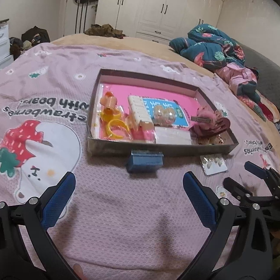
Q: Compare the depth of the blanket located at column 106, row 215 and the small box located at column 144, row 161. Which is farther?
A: small box
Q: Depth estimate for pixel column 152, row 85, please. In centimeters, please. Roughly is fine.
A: 35
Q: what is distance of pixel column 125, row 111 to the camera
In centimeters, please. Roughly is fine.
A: 25
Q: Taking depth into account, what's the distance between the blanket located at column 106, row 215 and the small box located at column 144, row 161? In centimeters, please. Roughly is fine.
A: 8
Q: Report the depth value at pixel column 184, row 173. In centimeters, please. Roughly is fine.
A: 20
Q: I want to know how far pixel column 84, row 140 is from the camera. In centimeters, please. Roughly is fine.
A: 19
